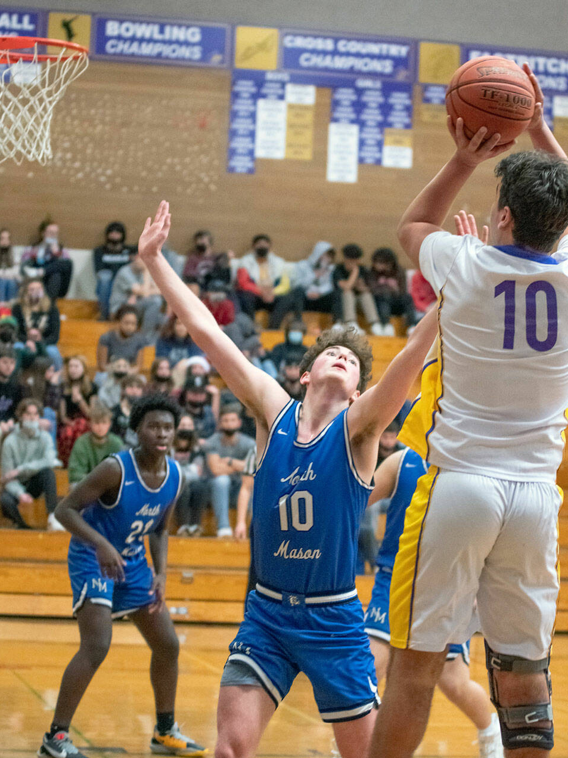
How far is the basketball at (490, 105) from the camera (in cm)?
325.2
